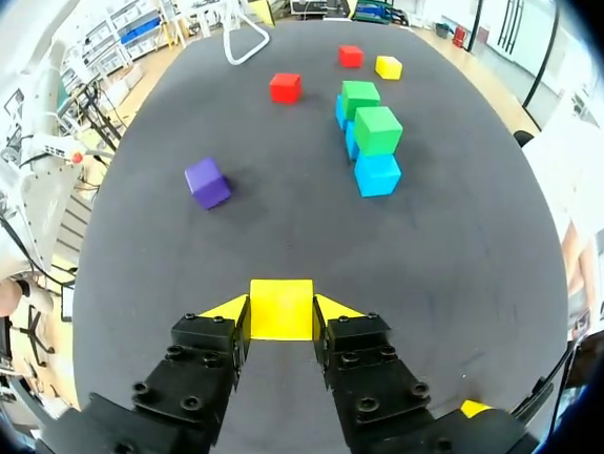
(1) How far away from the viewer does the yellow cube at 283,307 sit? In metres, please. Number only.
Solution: 0.111
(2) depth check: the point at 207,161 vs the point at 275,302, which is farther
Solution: point at 207,161
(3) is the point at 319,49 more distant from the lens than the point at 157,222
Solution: yes
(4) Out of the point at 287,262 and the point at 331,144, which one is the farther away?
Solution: point at 331,144
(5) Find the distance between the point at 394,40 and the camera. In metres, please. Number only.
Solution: 0.360
